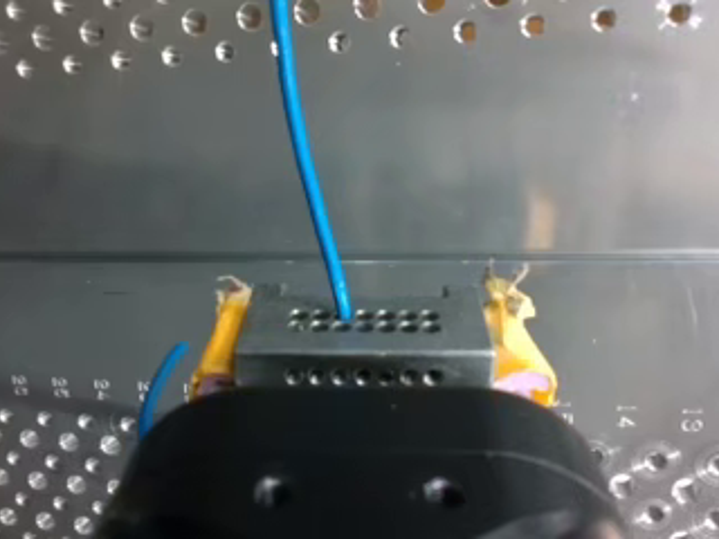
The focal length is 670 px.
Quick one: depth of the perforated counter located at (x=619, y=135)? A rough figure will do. Estimated at 223 millimetres.
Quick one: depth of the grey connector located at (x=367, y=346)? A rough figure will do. Estimated at 107 millimetres.
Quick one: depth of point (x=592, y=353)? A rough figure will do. Estimated at 241 millimetres.
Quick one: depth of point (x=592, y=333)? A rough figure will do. Estimated at 239 millimetres.
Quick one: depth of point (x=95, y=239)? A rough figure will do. Estimated at 284 millimetres.
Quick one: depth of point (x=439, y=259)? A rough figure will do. Estimated at 248 millimetres.
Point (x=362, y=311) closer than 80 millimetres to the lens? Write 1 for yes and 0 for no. 0
